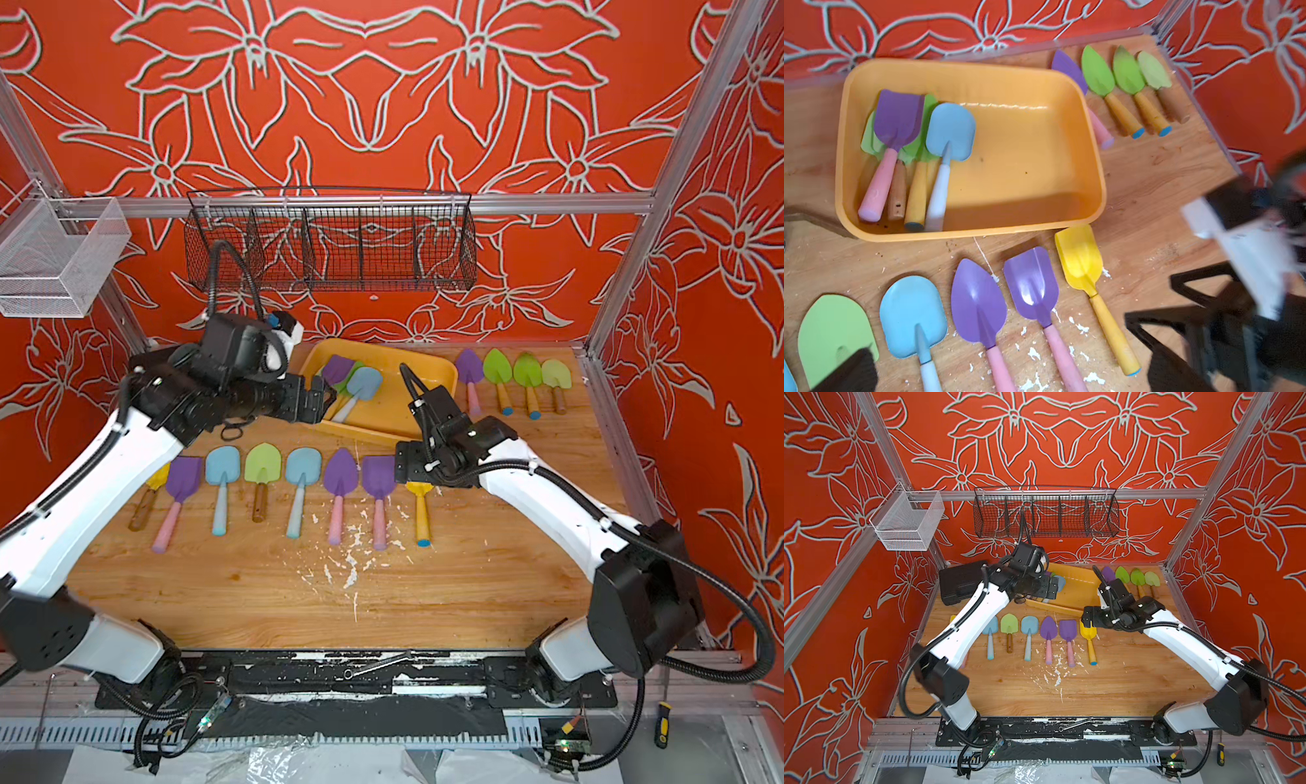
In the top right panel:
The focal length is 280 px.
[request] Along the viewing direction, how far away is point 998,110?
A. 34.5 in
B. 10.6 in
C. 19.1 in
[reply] C. 19.1 in
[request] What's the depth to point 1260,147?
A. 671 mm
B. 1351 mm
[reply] A. 671 mm
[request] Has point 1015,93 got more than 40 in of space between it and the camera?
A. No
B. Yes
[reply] A. No
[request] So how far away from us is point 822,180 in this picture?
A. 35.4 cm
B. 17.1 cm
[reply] A. 35.4 cm
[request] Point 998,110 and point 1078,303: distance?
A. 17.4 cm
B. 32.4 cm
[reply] B. 32.4 cm
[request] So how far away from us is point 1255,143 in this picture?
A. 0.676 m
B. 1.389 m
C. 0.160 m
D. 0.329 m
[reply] A. 0.676 m
